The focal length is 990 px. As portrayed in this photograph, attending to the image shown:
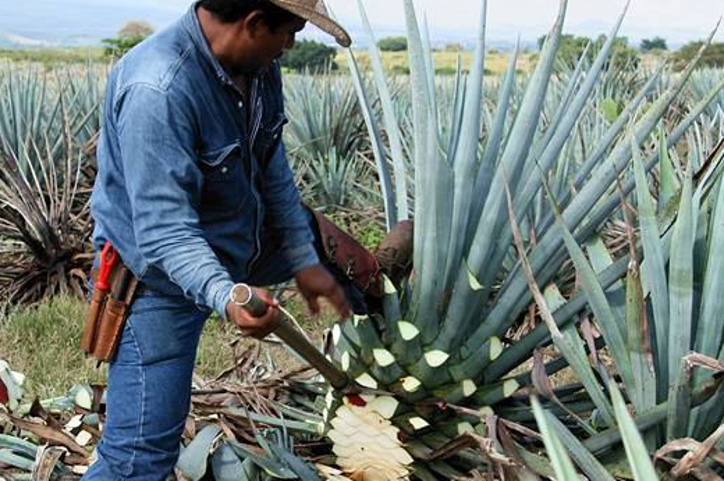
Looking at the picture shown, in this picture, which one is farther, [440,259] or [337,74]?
[337,74]

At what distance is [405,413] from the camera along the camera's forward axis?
280 cm

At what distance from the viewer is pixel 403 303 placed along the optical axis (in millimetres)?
2873

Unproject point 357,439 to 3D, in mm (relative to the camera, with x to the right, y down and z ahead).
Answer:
(-14, 569, 2801)

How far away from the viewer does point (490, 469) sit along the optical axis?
2491mm

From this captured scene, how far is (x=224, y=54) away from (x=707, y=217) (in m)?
1.42

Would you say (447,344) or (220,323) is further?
(220,323)

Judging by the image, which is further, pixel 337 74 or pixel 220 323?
pixel 337 74

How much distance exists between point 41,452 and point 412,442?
1.17 metres

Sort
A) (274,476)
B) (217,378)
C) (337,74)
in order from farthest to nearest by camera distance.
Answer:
(337,74)
(217,378)
(274,476)

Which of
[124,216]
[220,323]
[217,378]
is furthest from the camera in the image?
[220,323]

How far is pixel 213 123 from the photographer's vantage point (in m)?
2.35

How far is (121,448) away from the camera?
2.36 meters

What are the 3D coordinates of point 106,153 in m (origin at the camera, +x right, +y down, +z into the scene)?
(-0.63, -0.22, 2.42)

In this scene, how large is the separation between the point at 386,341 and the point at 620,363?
25.1 inches

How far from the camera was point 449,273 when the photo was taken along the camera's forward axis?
279cm

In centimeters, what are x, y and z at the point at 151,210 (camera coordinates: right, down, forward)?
(-47, -7, 219)

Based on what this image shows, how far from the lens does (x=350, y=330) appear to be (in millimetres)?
2815

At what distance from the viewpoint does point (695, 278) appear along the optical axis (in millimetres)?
2771

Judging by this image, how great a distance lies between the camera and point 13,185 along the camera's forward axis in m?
5.56

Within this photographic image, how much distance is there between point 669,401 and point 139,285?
4.52ft

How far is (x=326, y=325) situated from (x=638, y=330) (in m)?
2.88

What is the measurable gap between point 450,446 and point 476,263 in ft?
1.70
